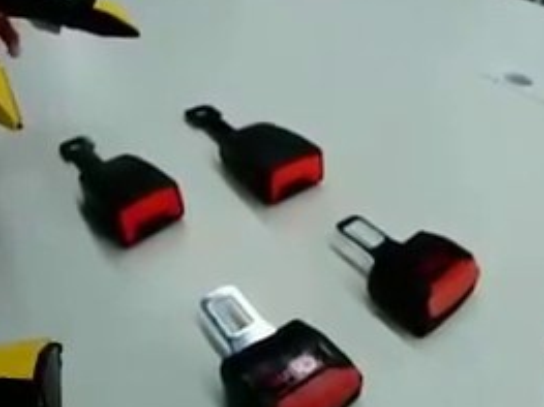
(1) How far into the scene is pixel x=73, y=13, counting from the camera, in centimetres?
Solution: 28.4 centimetres
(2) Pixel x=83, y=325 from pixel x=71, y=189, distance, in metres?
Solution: 0.133 metres
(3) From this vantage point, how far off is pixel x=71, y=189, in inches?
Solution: 12.6 inches
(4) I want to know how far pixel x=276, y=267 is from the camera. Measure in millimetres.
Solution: 262 millimetres
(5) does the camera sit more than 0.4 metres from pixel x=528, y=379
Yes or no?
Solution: no
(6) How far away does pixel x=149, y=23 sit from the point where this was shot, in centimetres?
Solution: 66.8 centimetres
